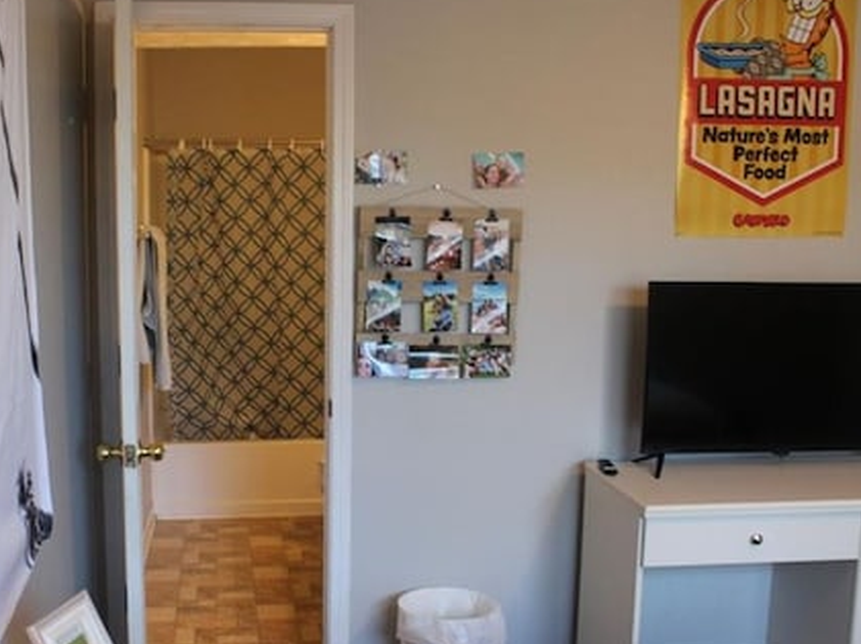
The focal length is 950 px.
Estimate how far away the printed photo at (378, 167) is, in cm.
281.8
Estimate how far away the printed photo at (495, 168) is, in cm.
285.2
